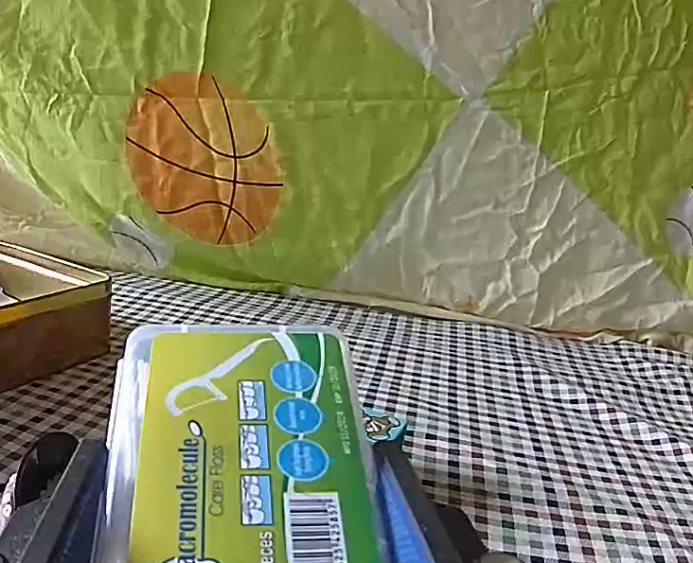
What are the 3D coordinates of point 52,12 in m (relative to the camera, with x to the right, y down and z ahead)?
(-0.276, -0.271, 0.474)

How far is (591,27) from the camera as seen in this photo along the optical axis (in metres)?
0.48

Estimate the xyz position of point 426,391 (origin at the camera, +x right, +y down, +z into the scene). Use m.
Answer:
(0.056, 0.074, 0.392)

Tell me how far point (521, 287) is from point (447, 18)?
0.827 ft

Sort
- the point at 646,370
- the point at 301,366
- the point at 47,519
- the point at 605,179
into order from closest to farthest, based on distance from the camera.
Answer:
the point at 47,519 < the point at 301,366 < the point at 646,370 < the point at 605,179

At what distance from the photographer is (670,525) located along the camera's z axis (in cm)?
25.3

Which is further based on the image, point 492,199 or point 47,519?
point 492,199

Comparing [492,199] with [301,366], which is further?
[492,199]

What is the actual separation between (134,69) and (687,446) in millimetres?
548

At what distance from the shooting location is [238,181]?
514 millimetres

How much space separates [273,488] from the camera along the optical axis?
0.10 m

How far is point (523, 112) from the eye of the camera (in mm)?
496

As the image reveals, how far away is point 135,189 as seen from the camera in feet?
1.70

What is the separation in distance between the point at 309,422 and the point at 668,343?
21.41 inches

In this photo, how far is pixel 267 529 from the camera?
0.09 metres

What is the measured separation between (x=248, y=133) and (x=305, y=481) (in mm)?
445

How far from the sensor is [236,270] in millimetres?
548
